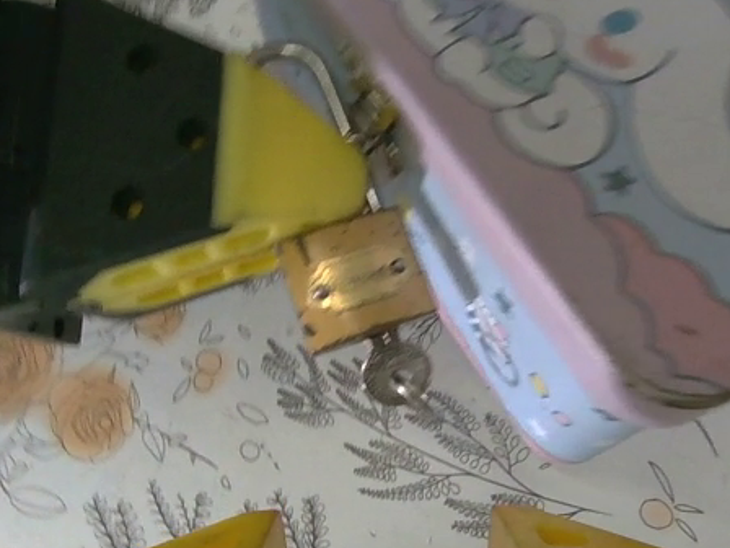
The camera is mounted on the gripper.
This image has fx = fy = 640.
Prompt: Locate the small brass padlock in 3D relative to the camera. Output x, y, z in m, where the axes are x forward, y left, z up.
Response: 0.137, 0.005, 0.004

